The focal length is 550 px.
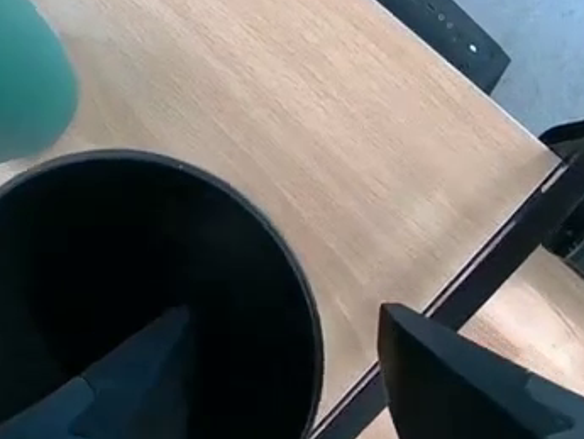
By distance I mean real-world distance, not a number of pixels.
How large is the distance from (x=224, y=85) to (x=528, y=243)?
131mm

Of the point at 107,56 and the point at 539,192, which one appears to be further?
the point at 107,56

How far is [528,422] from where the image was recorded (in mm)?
64

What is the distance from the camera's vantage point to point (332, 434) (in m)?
0.20

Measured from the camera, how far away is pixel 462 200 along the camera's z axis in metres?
0.23

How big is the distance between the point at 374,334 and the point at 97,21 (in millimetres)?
175

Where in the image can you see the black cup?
[121,326]

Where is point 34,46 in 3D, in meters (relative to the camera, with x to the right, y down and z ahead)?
(-0.082, -0.055, 0.168)

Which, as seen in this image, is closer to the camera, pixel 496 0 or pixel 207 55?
pixel 207 55

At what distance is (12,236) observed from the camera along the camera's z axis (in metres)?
0.11

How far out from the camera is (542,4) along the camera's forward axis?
122.1cm

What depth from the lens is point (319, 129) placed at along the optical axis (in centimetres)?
23.0

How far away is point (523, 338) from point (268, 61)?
0.27m

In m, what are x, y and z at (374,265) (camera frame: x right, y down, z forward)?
(0.034, 0.019, 0.232)

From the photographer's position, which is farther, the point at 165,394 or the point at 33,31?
the point at 33,31

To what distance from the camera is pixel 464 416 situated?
0.08m

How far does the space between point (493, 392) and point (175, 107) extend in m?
0.19

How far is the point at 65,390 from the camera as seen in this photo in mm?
66
